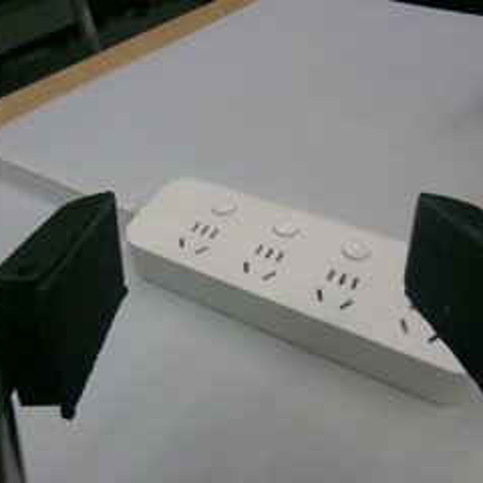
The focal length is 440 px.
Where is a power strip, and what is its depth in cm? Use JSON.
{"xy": [298, 274], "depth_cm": 23.2}
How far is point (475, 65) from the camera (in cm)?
43.5
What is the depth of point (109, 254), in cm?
9.9
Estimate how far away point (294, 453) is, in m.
0.199
